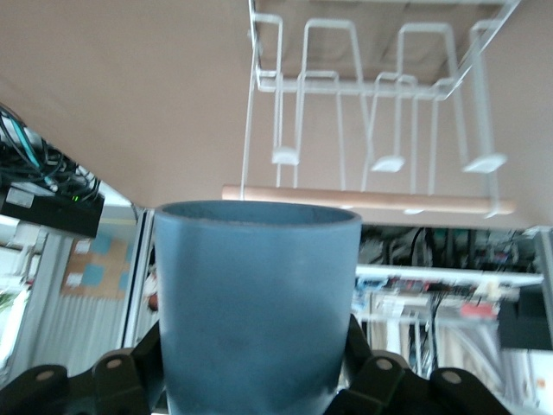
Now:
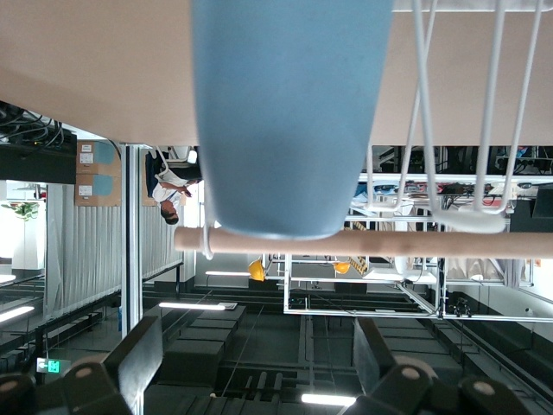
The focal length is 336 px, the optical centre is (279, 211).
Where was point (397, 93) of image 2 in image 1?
[369, 163]
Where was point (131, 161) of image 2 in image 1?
[146, 225]
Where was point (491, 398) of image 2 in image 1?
on the gripper
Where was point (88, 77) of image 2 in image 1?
[144, 136]
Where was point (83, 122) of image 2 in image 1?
[119, 182]
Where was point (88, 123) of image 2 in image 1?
[122, 183]
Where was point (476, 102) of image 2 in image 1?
[429, 175]
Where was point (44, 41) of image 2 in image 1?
[129, 106]
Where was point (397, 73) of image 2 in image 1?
[367, 145]
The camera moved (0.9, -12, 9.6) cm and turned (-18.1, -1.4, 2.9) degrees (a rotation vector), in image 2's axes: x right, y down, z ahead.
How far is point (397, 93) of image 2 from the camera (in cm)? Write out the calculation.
Same point in image 1: (369, 163)
Lens distortion: small
Without the rotation = (369, 163) rotated by (18.1, 1.4, -2.9) degrees = (382, 39)
Parallax in y = 39 - 93 = -54 px
Pixels from centre = 39 - 211 = -172 px
Depth = (focal length * move down - pixels from centre * move ahead) / parallax = (336 * (-12) - (-172) * 9.6) / (-54) = (-4032 - (-1651.2)) / (-54) = -2380.8 / (-54) = 44.1 cm
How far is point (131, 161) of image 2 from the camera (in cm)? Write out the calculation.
Same point in image 1: (146, 225)
Lens distortion: small
Without the rotation = (146, 225) rotated by (18.1, 1.4, -2.9) degrees = (149, 124)
Parallax in y = 124 - 161 = -37 px
Pixels from centre = 124 - 211 = -87 px
Depth = (focal length * move down - pixels from centre * move ahead) / parallax = (336 * (-12) - (-87) * 9.6) / (-37) = (-4032 - (-835.2)) / (-37) = -3196.8 / (-37) = 86.4 cm
